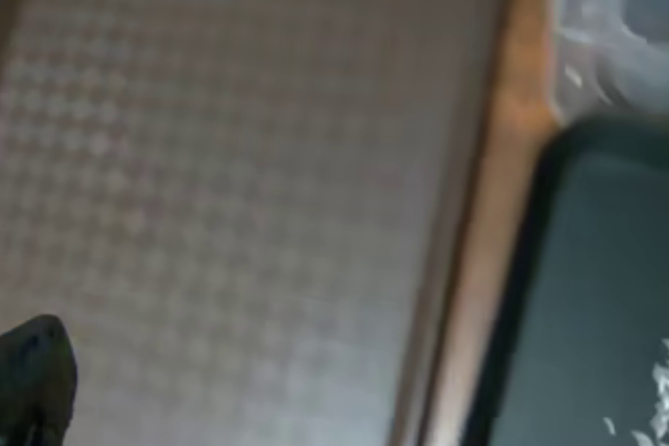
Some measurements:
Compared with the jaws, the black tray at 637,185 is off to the right.
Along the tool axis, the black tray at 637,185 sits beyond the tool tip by 17.4 cm.
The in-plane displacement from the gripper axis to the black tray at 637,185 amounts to 10.8 cm to the right and 6.6 cm down.
